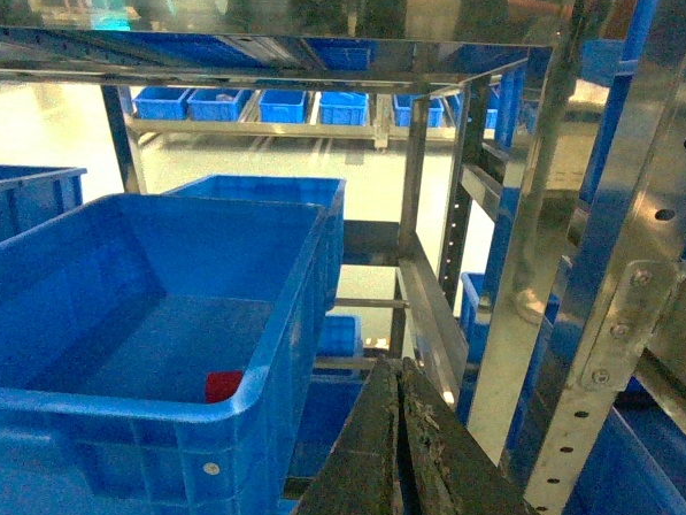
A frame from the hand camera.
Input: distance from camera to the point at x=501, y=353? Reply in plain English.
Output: Along the camera's viewing axis, the point at x=501, y=353 is 346 millimetres out.
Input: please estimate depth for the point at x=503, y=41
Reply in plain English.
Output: Measured from the camera, the point at x=503, y=41 is 228 millimetres away.
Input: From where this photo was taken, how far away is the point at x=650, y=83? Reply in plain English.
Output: As far as I can tell, the point at x=650, y=83 is 293 millimetres from the camera.
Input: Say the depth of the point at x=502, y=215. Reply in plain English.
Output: The range from the camera to the point at x=502, y=215 is 313 millimetres.
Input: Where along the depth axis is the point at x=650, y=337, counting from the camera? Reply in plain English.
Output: As far as I can tell, the point at x=650, y=337 is 370 millimetres from the camera.
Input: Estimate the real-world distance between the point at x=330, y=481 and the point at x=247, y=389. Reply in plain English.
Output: Measured in 3D, the distance from the point at x=330, y=481 to the point at x=247, y=389 is 226 millimetres.
